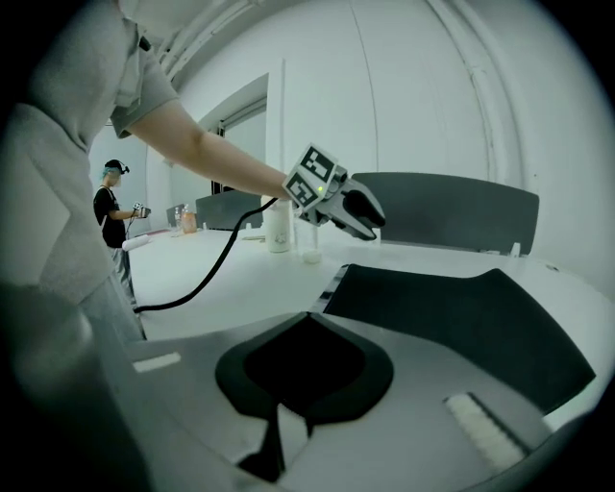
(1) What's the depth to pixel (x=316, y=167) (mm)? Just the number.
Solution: 219
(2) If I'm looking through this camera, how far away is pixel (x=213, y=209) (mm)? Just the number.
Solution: 909
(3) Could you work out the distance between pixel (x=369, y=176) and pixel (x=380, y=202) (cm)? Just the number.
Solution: 9.8
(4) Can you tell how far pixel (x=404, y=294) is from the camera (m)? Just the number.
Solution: 0.217
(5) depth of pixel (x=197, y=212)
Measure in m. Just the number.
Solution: 1.029
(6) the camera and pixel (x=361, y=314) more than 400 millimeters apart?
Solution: no
